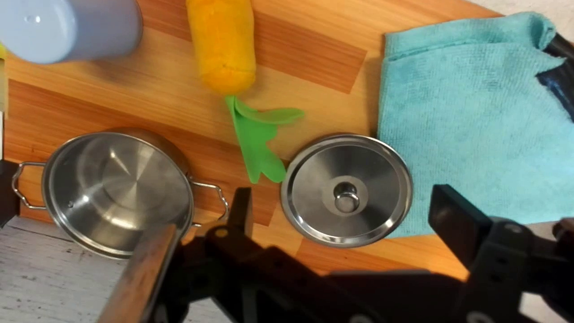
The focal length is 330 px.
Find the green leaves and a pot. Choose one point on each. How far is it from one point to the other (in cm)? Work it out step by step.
Green leaves: at (256, 143), depth ≈ 23.0 cm
Pot: at (119, 192), depth ≈ 25.1 cm
Offset in the image plane ≈ 11.3 cm
Depth offset = 25.1 − 23.0 = 2.1 cm
Total distance = √(offset in the image plane² + depth offset²) = √(11.3² + 2.1²) = 11.5 cm
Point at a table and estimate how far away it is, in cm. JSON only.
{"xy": [310, 32], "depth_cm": 21.0}
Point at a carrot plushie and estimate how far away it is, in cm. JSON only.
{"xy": [223, 49], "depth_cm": 17.9}
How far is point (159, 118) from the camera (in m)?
0.233
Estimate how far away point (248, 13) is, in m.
0.187
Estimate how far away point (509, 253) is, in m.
0.094
